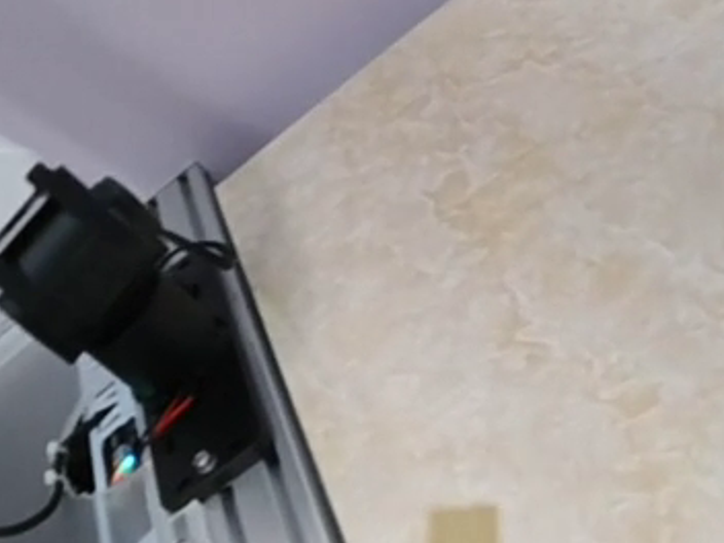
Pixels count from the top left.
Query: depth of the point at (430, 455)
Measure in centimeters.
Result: 46.6
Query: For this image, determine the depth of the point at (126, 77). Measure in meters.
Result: 0.734
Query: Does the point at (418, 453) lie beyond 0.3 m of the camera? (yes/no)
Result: Yes
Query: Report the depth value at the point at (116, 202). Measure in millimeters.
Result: 526
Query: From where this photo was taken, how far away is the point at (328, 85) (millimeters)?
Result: 782
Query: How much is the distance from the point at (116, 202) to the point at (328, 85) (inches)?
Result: 11.6
